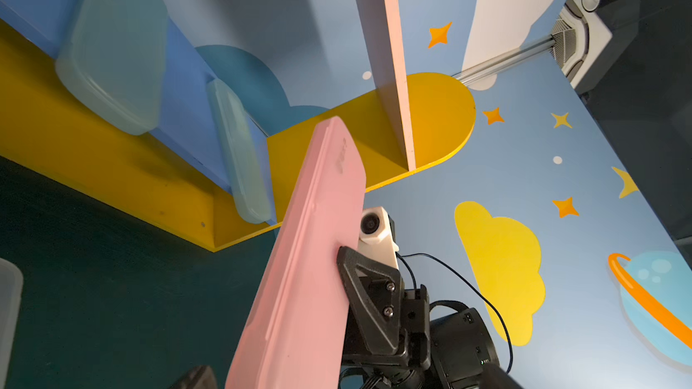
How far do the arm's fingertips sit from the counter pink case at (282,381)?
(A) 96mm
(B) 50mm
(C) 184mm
B
